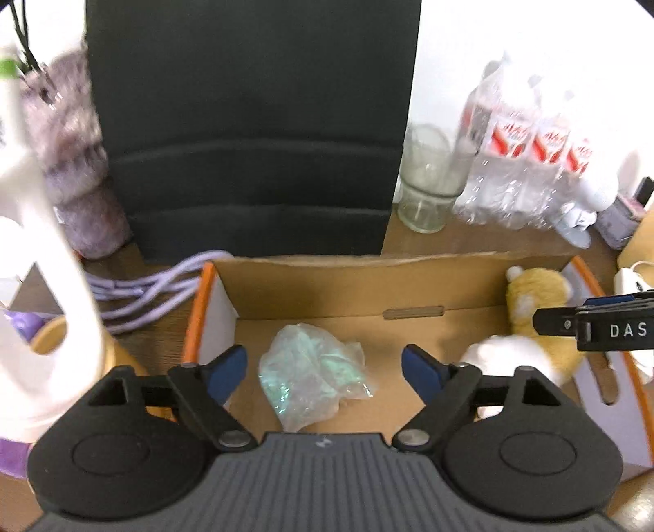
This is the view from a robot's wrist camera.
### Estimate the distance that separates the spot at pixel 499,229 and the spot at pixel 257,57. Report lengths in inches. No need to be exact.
14 inches

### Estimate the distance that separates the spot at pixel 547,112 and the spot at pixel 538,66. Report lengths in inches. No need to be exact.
2 inches

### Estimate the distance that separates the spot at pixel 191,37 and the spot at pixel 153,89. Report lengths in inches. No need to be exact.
2 inches

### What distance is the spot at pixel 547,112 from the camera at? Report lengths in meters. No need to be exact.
0.25 meters

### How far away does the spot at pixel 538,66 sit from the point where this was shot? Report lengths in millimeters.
225 millimeters

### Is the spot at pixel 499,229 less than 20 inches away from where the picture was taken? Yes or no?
Yes

